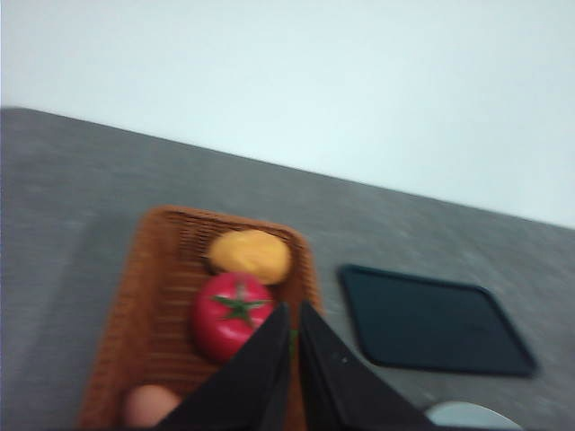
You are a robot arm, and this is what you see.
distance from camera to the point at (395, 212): 32 in.
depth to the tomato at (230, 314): 14 in.
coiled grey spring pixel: Not in frame.
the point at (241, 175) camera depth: 29 in.
